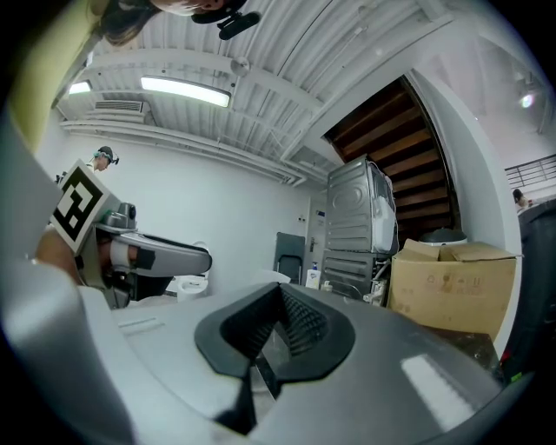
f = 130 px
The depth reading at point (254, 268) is 7 feet.
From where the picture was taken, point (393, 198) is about 4 feet away.
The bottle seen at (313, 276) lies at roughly 3 feet from the camera.
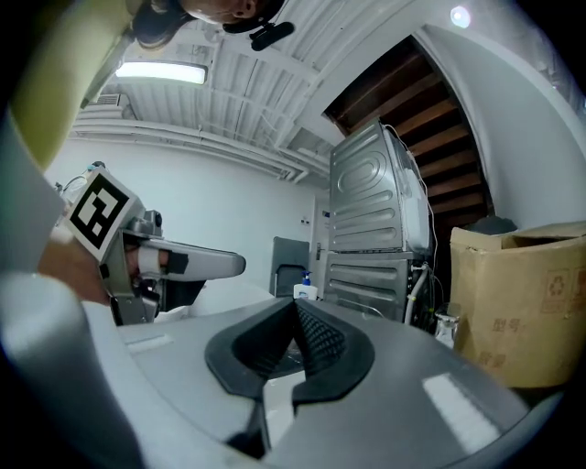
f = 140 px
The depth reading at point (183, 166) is 5 feet.
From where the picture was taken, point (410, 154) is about 3 feet away.
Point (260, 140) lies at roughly 6 feet from the camera.
